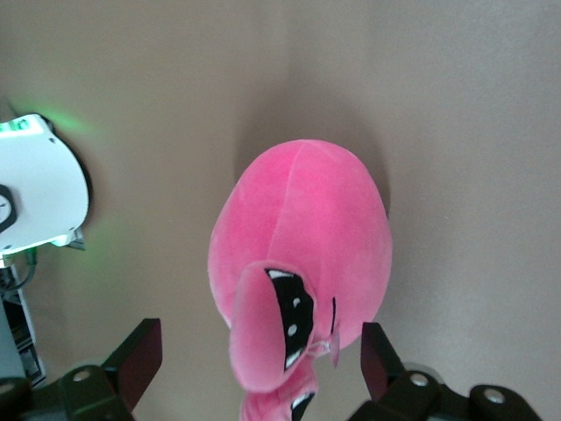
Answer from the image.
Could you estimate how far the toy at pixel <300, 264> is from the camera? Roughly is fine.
20 cm
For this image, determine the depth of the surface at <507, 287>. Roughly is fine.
28 cm
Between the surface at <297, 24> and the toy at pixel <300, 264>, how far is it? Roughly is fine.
20 cm
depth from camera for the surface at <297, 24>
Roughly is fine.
28 cm
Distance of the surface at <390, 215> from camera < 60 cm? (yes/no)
Yes
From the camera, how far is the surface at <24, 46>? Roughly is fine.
41 cm
